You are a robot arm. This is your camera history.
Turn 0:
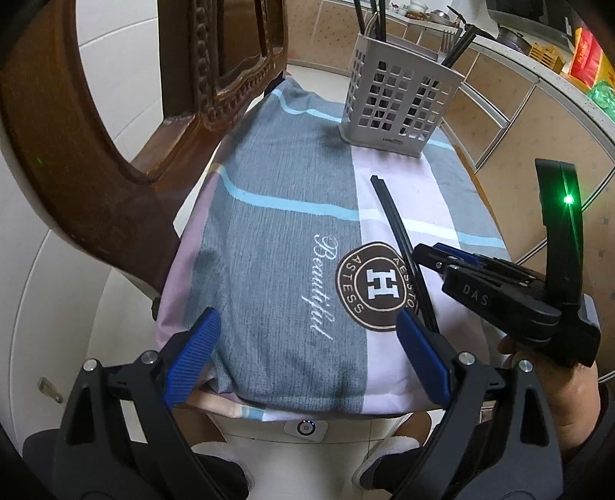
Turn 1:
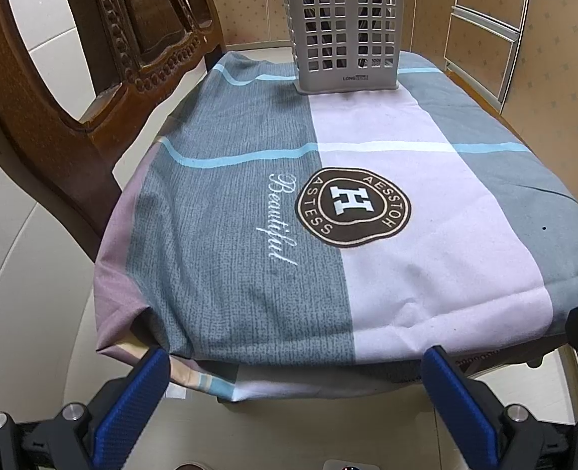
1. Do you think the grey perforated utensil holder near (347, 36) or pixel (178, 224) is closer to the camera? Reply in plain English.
Comparing the grey perforated utensil holder near (347, 36) and pixel (178, 224), the smaller distance from the camera belongs to pixel (178, 224).
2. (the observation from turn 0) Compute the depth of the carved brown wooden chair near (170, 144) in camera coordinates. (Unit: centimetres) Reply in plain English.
Looking through the camera, the carved brown wooden chair near (170, 144) is about 11.0 cm away.
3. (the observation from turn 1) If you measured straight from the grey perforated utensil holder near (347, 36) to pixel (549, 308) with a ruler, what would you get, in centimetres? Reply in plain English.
The actual distance between the grey perforated utensil holder near (347, 36) and pixel (549, 308) is close to 33.6 cm.
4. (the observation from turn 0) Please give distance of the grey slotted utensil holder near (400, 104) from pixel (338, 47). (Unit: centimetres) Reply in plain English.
The distance from the grey slotted utensil holder near (400, 104) to pixel (338, 47) is 199.9 cm.
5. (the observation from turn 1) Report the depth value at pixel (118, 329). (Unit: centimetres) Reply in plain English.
Pixel (118, 329) lies at roughly 13.4 cm from the camera.
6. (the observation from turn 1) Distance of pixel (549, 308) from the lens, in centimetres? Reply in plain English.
The camera is separated from pixel (549, 308) by 13.6 cm.
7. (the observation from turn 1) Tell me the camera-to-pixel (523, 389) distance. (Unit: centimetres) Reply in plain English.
Looking through the camera, pixel (523, 389) is about 44.5 cm away.
